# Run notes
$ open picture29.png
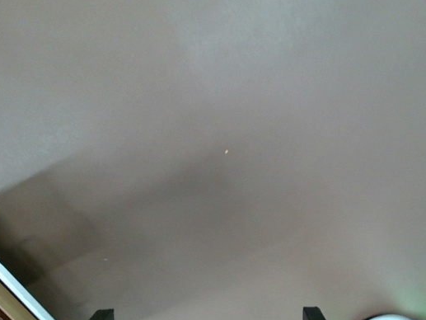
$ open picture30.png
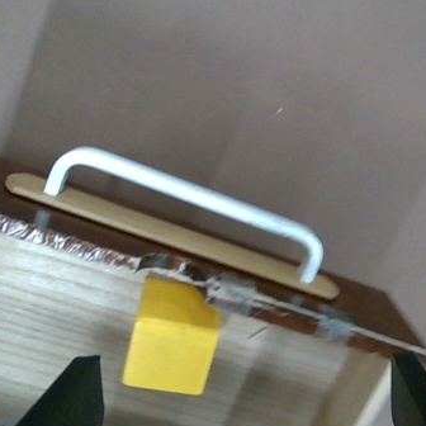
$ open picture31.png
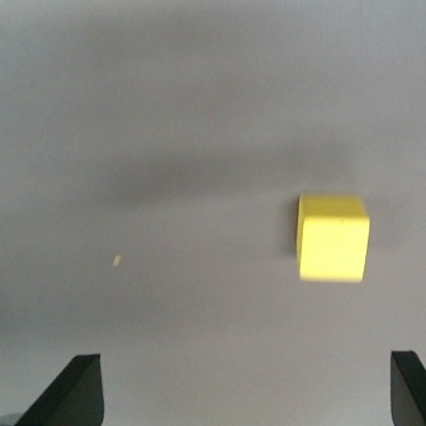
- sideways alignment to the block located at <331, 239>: right 5.2 centimetres
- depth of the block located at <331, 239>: 36.8 centimetres
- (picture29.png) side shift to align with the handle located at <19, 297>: left 29.8 centimetres
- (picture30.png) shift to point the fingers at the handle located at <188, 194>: left 4.0 centimetres; up 3.9 centimetres
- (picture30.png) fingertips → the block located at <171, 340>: 13.8 centimetres
